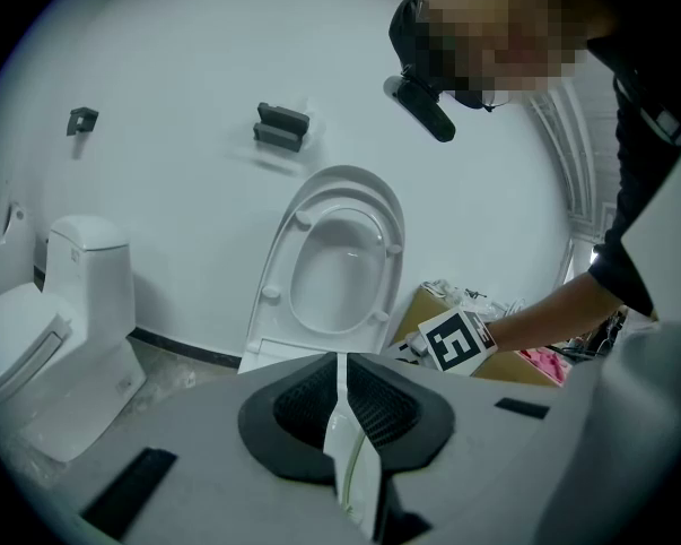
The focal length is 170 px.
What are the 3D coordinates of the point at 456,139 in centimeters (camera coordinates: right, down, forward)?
(57.3, -64.9, 60.8)

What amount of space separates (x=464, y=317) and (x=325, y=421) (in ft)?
0.590

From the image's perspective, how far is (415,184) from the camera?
649mm

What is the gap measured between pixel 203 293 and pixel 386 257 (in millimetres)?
741

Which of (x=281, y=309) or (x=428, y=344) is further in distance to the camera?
(x=281, y=309)

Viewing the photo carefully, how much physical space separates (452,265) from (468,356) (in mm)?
828

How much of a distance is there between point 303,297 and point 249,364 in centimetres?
22.8

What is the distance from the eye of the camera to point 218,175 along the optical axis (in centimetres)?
48.9

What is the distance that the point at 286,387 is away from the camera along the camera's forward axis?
65mm

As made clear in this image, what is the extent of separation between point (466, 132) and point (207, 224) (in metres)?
1.278

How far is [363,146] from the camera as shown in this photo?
0.559 meters

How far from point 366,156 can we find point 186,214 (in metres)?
0.726

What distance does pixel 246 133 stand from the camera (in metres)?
0.460

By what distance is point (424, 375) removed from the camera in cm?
7.3

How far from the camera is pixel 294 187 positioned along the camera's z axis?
56.6cm

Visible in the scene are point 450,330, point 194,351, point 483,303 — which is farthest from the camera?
point 483,303

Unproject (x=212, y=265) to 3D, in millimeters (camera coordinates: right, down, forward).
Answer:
(-509, -27, 589)

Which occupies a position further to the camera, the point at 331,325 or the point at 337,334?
the point at 331,325

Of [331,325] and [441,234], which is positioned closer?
[331,325]

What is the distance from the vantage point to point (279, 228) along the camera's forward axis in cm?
39.4

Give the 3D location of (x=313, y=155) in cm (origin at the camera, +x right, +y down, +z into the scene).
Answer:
(-9.8, -42.3, 54.0)

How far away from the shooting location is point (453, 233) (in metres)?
0.766

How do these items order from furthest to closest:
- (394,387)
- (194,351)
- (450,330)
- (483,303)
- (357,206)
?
(483,303), (194,351), (357,206), (450,330), (394,387)
